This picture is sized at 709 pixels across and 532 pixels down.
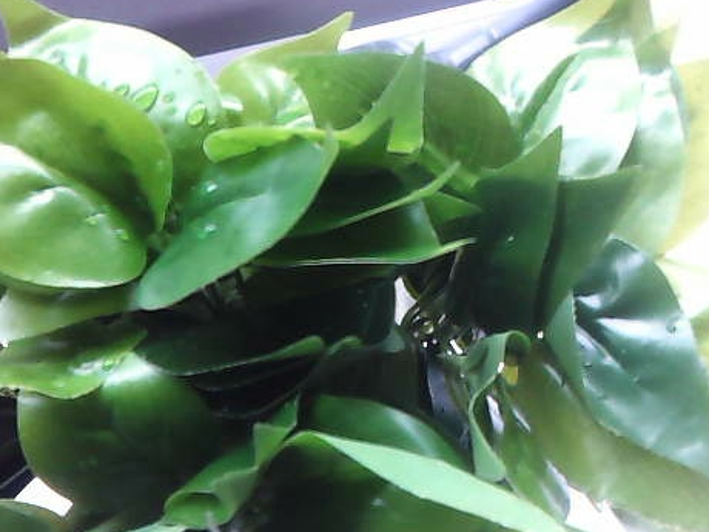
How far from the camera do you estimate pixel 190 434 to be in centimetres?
16.2

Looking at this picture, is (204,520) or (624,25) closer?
(204,520)

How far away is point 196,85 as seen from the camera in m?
0.178

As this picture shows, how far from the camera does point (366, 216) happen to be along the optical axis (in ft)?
0.495

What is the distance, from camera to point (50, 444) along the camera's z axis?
6.36 inches

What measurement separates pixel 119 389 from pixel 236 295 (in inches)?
1.56

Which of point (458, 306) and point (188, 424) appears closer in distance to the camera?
point (188, 424)

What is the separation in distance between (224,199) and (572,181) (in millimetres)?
80

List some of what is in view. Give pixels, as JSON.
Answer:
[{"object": "leaves", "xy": [290, 316]}, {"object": "spout", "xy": [552, 0]}]

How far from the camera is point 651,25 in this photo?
189 millimetres

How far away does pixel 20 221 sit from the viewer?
159mm

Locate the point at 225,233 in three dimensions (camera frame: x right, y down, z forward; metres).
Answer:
(-0.027, -0.007, 0.148)

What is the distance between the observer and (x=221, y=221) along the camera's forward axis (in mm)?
154

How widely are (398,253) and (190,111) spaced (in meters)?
0.066

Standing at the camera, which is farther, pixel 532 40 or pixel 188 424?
pixel 532 40

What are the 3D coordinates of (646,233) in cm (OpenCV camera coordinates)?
(7.2, -0.8, 17.6)

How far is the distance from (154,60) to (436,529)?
129 millimetres

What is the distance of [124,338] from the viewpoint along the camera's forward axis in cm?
17.2
